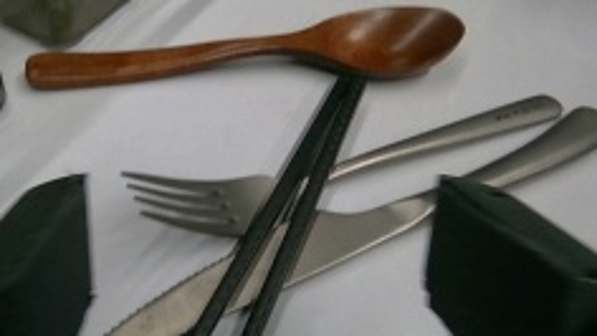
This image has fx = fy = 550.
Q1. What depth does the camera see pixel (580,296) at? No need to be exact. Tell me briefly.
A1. Close to 71mm.

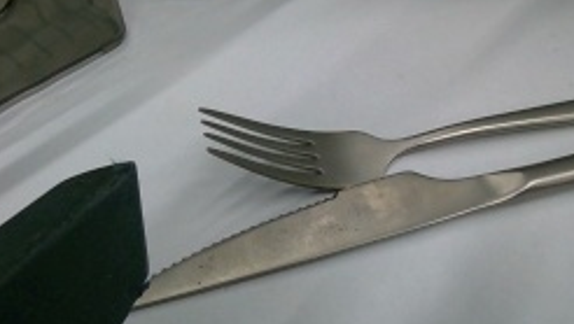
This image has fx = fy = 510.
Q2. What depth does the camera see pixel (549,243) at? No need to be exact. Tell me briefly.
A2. Close to 149mm.

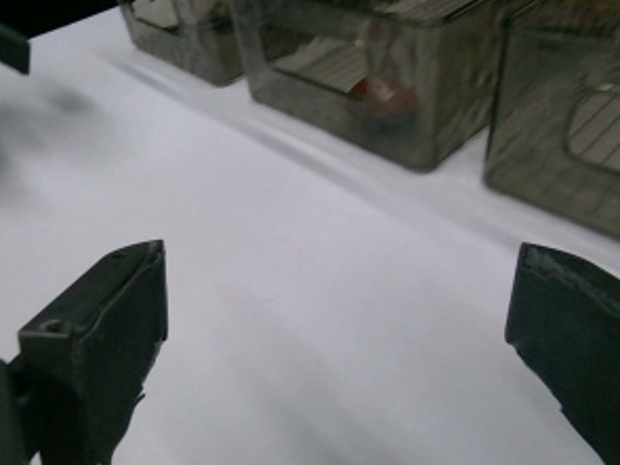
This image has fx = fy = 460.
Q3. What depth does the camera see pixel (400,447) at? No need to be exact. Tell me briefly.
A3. Close to 142mm.

